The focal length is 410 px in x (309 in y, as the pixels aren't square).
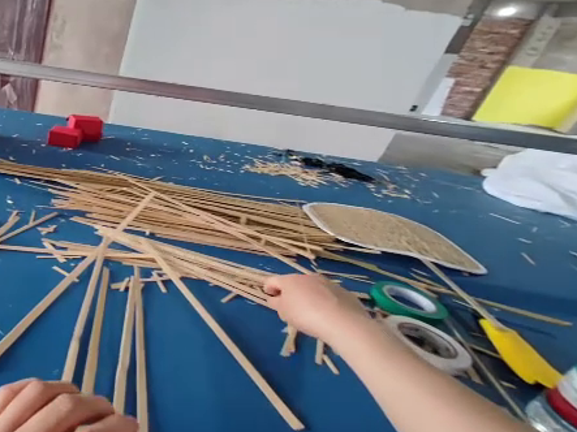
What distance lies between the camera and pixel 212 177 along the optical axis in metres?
0.94

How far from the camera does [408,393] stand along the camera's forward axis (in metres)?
0.39

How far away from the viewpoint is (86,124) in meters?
0.89

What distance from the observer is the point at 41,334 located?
36.0 centimetres

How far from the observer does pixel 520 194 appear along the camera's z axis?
1.51m

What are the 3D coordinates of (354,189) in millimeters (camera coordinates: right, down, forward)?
(143, -91, 1164)

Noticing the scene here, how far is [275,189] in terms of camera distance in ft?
3.19

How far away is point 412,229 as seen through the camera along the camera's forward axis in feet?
3.09

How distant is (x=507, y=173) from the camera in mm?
1580

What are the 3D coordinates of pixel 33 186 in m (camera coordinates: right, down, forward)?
(-0.397, -0.048, 0.606)

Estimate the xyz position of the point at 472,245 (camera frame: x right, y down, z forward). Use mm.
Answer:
(298, 54, 1024)

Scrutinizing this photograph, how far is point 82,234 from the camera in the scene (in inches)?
20.69
